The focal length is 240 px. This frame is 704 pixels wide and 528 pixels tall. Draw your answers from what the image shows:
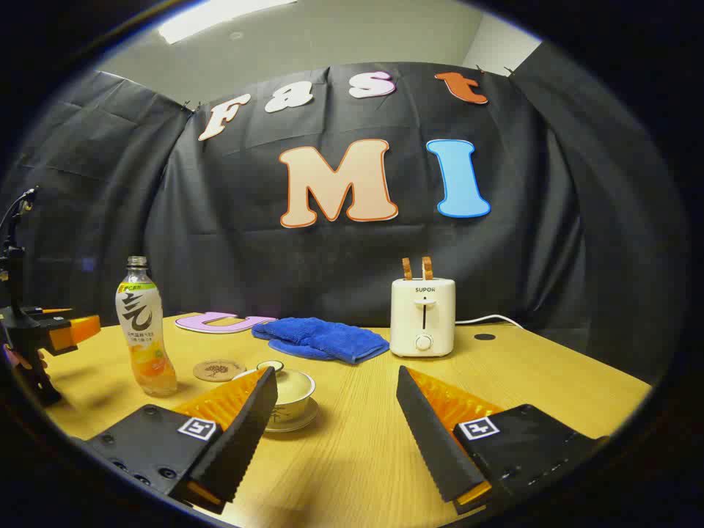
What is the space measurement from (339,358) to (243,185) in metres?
0.781

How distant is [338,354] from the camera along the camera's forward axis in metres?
0.441

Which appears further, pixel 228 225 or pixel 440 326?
pixel 228 225

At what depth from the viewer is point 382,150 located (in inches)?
28.25

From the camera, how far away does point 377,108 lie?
72.4cm

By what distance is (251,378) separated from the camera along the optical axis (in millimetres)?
118

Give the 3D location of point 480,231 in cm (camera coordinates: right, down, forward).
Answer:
(39.4, -11.4, 64.2)

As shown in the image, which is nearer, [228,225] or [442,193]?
[442,193]

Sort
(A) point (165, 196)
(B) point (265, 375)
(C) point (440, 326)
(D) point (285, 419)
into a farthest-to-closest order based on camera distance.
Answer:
(A) point (165, 196), (C) point (440, 326), (D) point (285, 419), (B) point (265, 375)

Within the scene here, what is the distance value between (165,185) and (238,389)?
3.831 feet

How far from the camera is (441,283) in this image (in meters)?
0.430

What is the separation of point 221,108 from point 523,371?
1.589 meters

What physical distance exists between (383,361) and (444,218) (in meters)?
0.503

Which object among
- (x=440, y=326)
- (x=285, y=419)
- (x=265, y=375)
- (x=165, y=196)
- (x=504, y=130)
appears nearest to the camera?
(x=265, y=375)

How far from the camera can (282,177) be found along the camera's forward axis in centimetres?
78.0

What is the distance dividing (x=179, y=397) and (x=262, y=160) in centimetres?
89.5

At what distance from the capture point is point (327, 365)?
42.3 centimetres

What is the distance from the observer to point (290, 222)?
30.63 inches

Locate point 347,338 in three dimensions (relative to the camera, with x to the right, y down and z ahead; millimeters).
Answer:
(-9, 186, 497)

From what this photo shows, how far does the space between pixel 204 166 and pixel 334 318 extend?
36.69 inches

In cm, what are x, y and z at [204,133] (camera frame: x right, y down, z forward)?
(-72.4, -75.4, 84.5)

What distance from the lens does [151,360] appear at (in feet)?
0.646
